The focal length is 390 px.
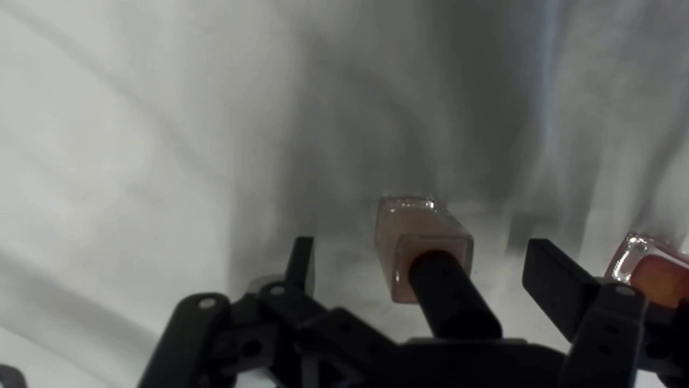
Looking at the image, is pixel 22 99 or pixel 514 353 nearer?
pixel 514 353

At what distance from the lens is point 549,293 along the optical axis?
0.142m

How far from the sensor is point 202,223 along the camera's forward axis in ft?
0.551

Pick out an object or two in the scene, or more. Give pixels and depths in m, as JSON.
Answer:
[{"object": "red-orange bottle", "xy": [660, 278], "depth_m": 0.161}, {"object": "pale pink-beige polish bottle", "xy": [395, 236], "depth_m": 0.135}]

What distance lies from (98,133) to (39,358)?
4.35 inches

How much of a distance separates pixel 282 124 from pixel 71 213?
9.5 centimetres

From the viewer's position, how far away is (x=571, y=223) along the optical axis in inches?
6.97

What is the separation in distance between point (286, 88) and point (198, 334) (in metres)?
0.096

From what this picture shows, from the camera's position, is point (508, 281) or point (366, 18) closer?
point (366, 18)

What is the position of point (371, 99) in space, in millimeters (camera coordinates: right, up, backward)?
(10, 38, -156)

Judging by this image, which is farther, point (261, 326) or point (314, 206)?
point (314, 206)

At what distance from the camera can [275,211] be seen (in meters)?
0.168

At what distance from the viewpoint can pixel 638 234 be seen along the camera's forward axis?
18.1 centimetres

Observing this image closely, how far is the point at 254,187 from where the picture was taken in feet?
0.539

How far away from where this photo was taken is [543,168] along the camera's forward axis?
0.553 ft

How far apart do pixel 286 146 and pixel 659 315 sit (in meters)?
0.134

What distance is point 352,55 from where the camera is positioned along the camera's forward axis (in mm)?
151

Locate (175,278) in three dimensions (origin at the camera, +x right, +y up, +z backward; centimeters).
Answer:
(-7.5, -3.6, -17.5)
